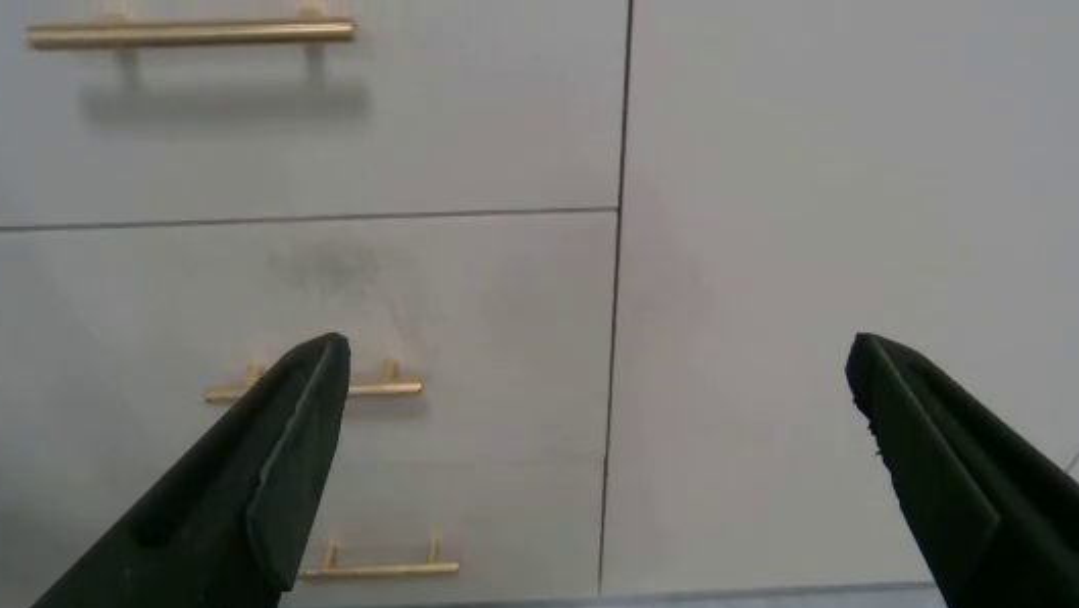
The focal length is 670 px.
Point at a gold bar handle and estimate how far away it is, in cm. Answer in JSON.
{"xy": [111, 33], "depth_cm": 29.1}
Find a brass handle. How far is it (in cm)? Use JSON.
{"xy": [437, 568], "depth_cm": 62.4}
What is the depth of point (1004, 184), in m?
0.40
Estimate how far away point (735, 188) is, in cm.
39.0
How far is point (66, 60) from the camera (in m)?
0.32
